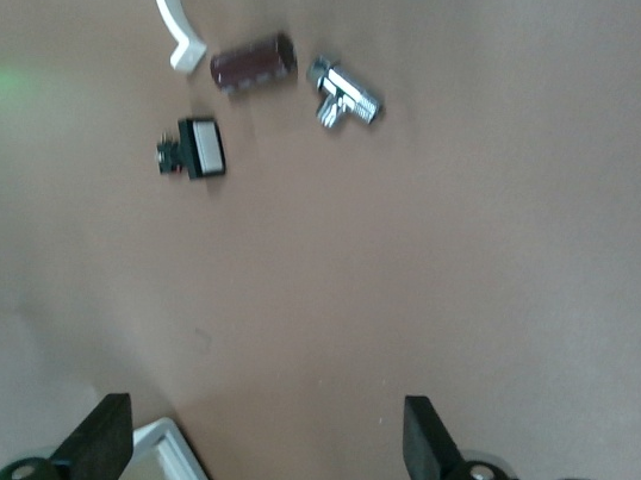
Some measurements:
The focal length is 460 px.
the fitting at (343, 89) vertical misalignment, end effector frame: 158mm up
the fitting at (343, 89) depth value: 326mm
TCP lateral offset to the fitting at (343, 89): 43mm right
